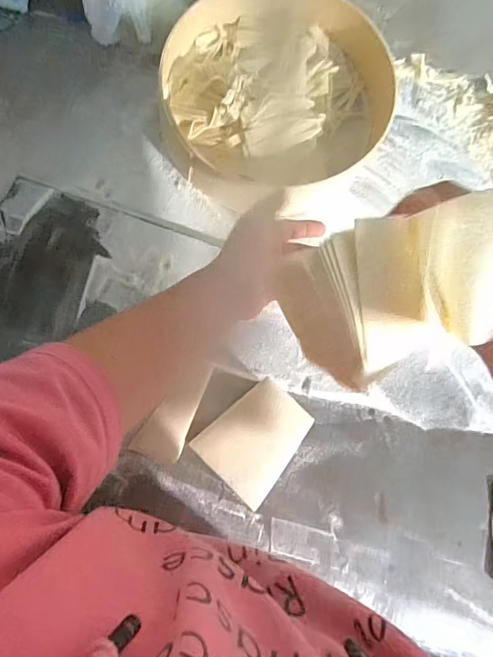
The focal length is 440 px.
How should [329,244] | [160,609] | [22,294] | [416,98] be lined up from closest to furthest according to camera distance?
[160,609]
[329,244]
[22,294]
[416,98]

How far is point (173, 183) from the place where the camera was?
1.907 ft

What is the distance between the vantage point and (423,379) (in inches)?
22.93

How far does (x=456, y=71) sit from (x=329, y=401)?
516 millimetres

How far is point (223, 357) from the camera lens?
525 mm

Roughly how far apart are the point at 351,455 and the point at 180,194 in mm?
389

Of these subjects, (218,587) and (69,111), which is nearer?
(218,587)

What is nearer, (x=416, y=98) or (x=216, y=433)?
(x=216, y=433)

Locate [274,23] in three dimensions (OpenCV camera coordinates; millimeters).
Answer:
(33, -430, 631)

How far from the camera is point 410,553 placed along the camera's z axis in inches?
21.39

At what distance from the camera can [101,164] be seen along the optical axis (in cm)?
56.7

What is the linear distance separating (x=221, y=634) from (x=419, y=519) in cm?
43.1

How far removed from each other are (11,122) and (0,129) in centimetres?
1.7

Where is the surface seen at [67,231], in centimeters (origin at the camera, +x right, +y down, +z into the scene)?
(-22.5, -12.0, 51.6)

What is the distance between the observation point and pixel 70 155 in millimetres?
553

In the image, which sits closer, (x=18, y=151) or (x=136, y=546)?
(x=136, y=546)

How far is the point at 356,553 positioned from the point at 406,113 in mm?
589

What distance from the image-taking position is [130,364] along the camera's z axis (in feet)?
1.018

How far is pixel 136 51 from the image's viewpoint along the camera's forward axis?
591mm

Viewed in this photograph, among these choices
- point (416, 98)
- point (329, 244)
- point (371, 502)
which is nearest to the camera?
point (329, 244)

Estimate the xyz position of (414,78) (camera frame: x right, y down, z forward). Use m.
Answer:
(0.231, -0.360, 0.677)

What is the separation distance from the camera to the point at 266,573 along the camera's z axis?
0.300 metres

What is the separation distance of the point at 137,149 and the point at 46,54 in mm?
191
